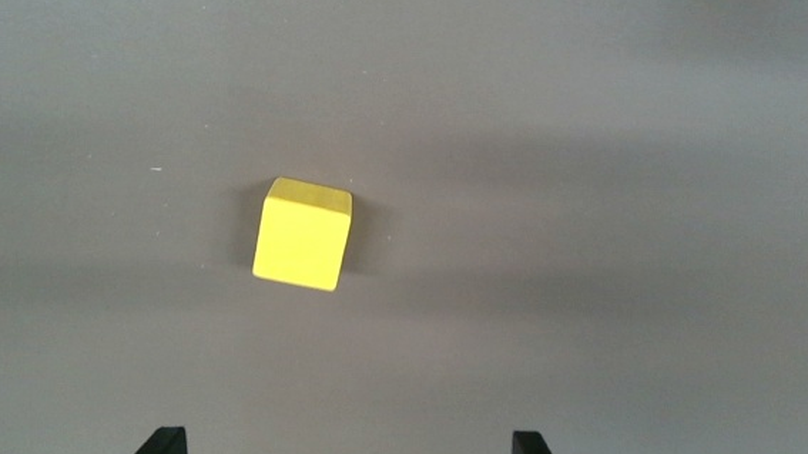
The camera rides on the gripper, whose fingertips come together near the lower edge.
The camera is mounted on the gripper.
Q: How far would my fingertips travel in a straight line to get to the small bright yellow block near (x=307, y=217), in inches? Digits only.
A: 6.5
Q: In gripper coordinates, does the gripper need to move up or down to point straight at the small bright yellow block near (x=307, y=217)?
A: up
